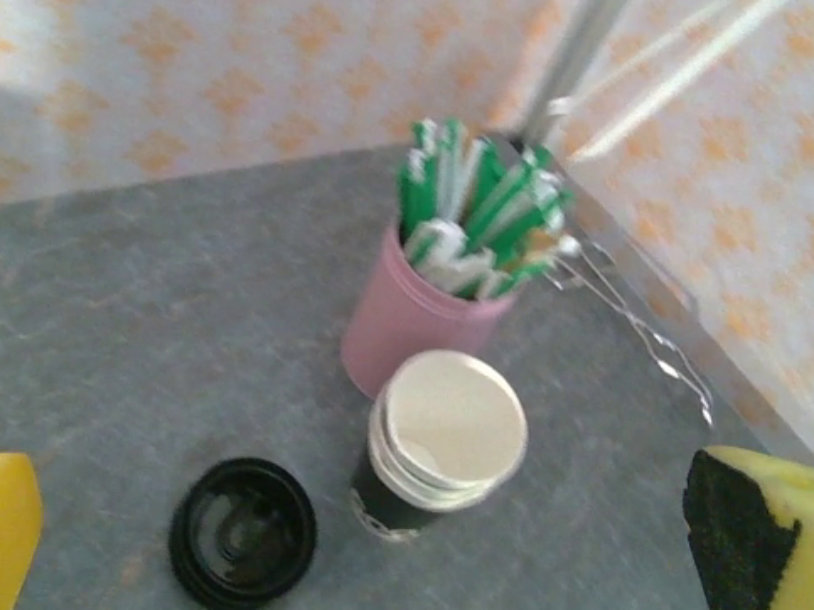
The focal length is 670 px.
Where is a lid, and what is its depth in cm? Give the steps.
Location: (243, 528)
Endpoints: (188, 590), (297, 482)
Size in the image = √((297 - 188)² + (590 - 482)²) = 153 px
Real size ≈ 9.2 cm
Distance from the camera = focal length × real size / size in the image = 670 × 9.2 / 153 = 40.3 cm
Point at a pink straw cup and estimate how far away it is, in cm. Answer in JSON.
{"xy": [403, 317], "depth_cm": 47.6}
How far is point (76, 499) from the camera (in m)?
0.450
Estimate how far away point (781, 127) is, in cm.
62.3
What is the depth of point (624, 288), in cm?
72.1
